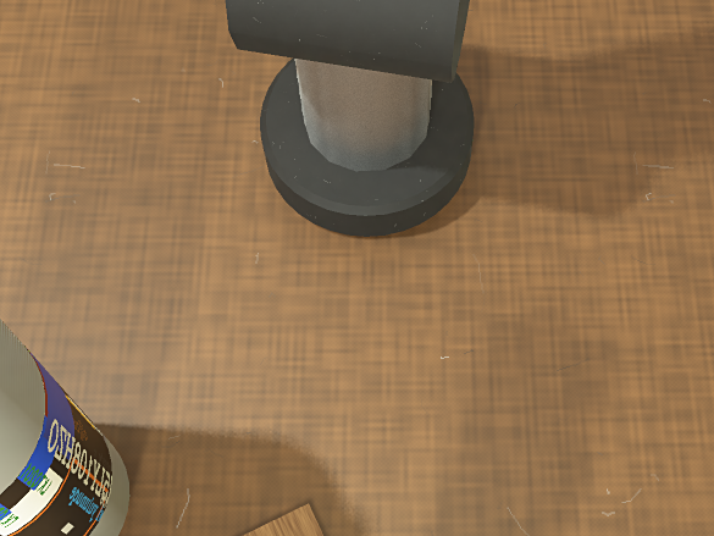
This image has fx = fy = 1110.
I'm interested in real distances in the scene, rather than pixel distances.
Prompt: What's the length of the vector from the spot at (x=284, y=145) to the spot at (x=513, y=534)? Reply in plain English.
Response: I get 9.9 inches.

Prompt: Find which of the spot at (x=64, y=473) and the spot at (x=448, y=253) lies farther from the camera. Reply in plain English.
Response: The farther one is the spot at (x=448, y=253).

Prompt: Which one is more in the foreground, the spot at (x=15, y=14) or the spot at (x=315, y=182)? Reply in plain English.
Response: The spot at (x=315, y=182).

